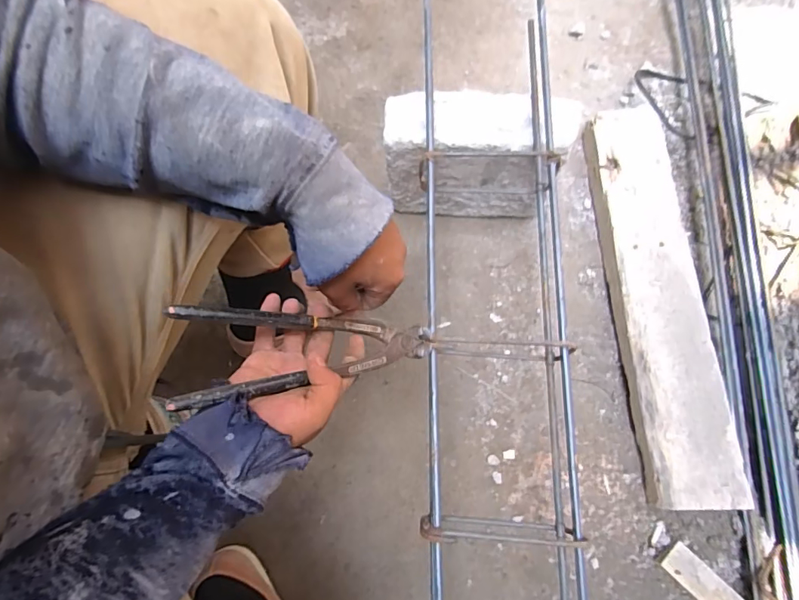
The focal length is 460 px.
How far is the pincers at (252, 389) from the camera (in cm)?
37.4
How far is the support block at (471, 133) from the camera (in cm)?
65.0
